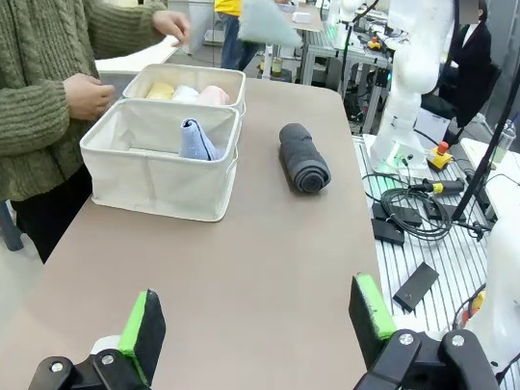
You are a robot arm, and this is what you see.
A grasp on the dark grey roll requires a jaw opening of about 7.8 cm.
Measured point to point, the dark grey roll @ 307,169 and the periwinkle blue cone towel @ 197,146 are 24.5 cm apart.
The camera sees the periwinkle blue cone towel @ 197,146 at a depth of 59.5 cm.
